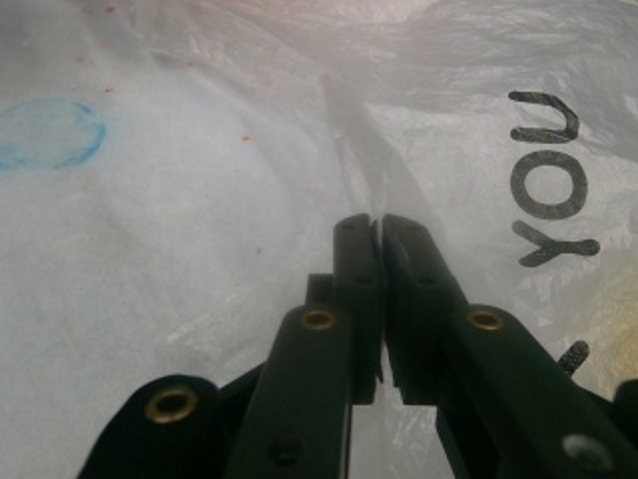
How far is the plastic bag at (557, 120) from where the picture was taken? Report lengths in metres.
That's 0.225 m.
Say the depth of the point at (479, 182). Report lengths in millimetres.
199 mm, roughly.
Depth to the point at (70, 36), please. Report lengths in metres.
Close to 0.231 m.
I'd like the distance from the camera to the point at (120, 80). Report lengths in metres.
Looks like 0.216 m.
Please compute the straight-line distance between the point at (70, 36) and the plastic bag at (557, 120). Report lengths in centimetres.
My estimate is 26.1 cm.
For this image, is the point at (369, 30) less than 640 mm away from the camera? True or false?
true
